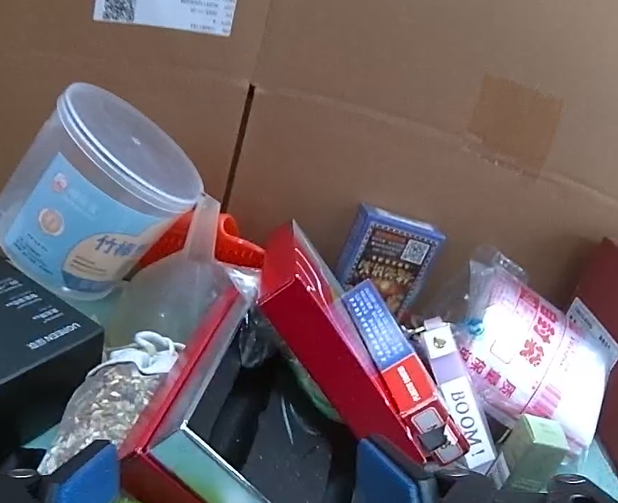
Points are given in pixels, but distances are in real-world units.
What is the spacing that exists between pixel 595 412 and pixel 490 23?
244mm

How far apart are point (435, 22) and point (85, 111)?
0.209 m

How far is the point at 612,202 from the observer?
1.252 ft

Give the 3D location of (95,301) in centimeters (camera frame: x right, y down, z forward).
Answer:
(-11.5, 2.6, 27.2)

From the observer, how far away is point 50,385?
0.201m

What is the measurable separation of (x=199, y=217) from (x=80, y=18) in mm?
141

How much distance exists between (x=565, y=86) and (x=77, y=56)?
31.7cm

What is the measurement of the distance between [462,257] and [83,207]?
0.265m

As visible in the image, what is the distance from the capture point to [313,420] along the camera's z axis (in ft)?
0.682

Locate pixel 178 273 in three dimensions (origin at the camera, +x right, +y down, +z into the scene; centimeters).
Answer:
(-6.8, 1.1, 27.2)

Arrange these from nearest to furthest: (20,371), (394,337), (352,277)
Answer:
(20,371) < (394,337) < (352,277)

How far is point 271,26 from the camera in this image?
290 millimetres

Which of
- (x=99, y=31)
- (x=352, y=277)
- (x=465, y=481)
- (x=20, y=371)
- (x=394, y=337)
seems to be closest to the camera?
(x=465, y=481)

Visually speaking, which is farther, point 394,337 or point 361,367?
point 394,337

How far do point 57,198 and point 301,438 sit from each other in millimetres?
157

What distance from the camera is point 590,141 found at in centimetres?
35.4

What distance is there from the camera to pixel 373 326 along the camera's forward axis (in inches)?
10.32

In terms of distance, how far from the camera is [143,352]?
0.216m

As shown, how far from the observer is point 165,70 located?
0.293m

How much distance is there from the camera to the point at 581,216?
38.3 cm

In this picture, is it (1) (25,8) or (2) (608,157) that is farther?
(2) (608,157)

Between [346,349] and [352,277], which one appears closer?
[346,349]

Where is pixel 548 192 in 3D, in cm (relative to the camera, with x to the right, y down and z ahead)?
(18.0, -4.7, 36.9)
